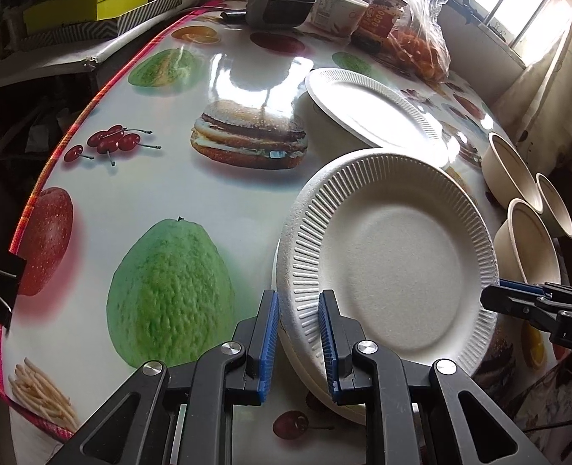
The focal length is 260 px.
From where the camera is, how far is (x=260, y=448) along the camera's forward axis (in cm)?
10.1

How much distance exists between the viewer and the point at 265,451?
0.10 m

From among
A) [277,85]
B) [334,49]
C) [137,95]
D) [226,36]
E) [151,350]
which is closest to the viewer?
[151,350]

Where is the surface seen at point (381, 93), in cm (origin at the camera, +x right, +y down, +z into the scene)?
(12.2, -18.1, 28.4)

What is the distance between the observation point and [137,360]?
0.355 feet

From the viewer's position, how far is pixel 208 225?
0.15m

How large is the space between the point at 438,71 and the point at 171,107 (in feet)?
1.68

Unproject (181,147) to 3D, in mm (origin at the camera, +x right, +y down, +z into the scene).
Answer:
(-78, -62, 175)

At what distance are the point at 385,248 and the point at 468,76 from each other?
843mm

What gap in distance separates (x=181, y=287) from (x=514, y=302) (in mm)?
213

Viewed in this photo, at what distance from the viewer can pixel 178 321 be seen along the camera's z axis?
0.12 meters

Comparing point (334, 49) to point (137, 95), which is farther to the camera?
point (334, 49)

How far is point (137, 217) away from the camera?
0.14 meters

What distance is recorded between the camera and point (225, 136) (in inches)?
7.47

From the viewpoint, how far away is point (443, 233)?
17.3 centimetres

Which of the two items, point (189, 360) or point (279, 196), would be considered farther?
point (279, 196)

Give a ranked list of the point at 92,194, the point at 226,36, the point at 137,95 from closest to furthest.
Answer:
1. the point at 92,194
2. the point at 137,95
3. the point at 226,36

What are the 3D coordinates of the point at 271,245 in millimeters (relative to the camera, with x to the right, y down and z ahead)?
(-9, 8, 158)

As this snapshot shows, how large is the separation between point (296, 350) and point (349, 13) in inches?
20.89

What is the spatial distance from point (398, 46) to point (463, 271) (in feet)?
1.52

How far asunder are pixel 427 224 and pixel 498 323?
0.13 meters

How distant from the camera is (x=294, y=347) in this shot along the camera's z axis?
11.3 cm
